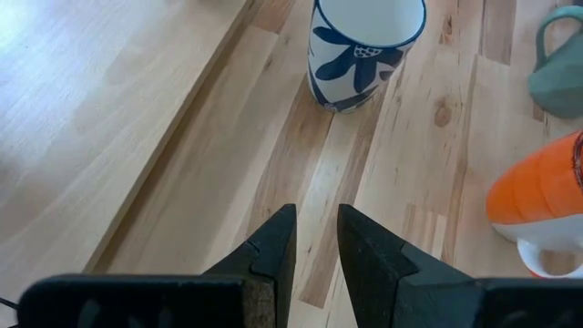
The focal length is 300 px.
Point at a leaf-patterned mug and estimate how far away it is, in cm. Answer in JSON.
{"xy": [365, 31], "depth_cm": 20.6}
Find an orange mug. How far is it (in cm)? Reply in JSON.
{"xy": [535, 196], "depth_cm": 21.5}
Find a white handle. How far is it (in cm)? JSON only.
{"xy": [529, 251], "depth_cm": 23.2}
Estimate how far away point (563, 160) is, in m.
0.20
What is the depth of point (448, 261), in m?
0.26
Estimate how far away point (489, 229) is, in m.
0.27
